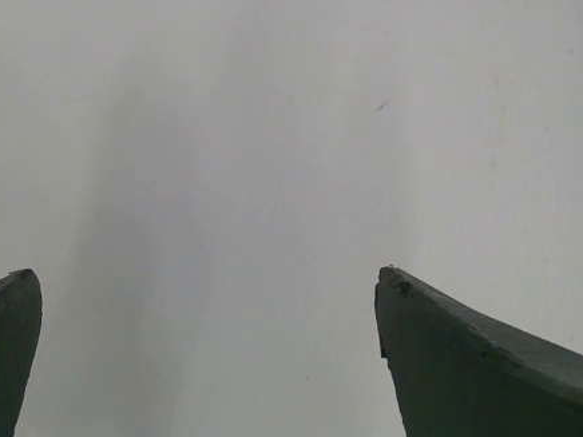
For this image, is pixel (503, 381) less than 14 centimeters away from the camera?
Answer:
Yes.
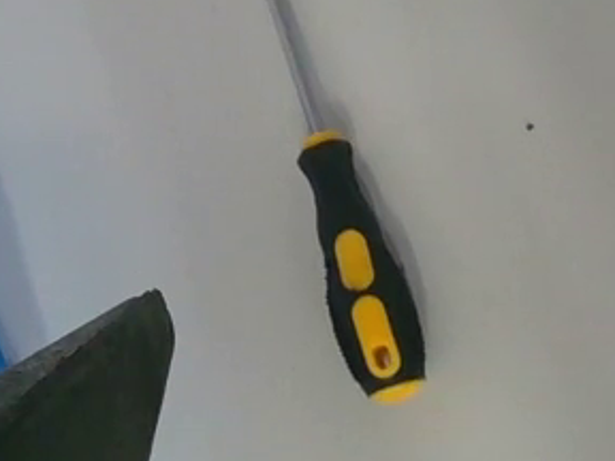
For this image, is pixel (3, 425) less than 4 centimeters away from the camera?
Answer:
No.
